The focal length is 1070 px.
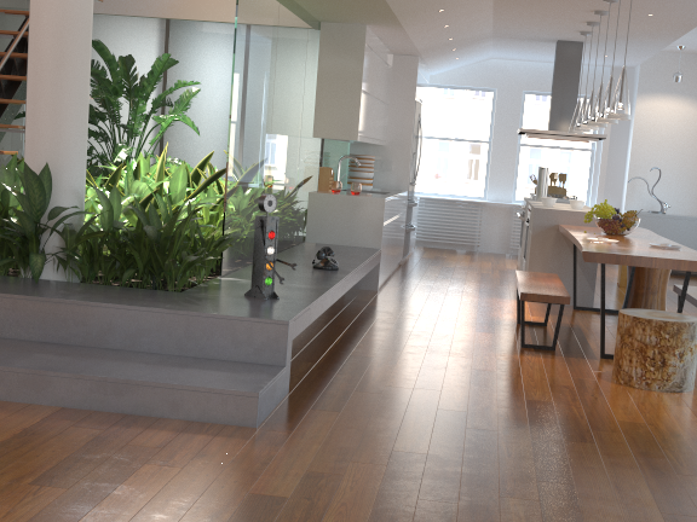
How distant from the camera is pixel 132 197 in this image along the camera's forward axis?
6211mm

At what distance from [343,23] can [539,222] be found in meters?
2.41

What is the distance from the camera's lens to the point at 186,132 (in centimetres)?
1016

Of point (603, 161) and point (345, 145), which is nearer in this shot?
point (345, 145)

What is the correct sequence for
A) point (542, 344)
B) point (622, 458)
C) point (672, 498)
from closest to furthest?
point (672, 498) < point (622, 458) < point (542, 344)

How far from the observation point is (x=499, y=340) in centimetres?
726

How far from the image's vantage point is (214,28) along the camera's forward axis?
10.0m

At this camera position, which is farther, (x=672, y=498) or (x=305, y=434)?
(x=305, y=434)

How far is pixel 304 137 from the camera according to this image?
354 inches

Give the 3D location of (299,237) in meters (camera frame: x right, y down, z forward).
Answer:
(-0.42, -0.20, 9.18)

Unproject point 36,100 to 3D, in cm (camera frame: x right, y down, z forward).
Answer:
(-166, -86, 580)

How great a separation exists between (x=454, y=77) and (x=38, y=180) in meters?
9.23

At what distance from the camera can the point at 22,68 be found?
7.67m

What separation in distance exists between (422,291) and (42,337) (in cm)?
483

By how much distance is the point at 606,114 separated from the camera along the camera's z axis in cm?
769

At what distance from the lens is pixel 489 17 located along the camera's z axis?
32.7ft

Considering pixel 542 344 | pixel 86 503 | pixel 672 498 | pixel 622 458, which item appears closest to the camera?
pixel 86 503

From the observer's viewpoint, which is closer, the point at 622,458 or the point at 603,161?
the point at 622,458

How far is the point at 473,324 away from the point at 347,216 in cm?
195

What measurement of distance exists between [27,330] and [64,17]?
170cm

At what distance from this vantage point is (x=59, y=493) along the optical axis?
3.52 metres

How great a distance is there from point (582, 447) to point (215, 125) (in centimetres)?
632

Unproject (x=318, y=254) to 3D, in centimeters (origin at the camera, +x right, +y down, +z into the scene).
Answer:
(-20, -4, 735)
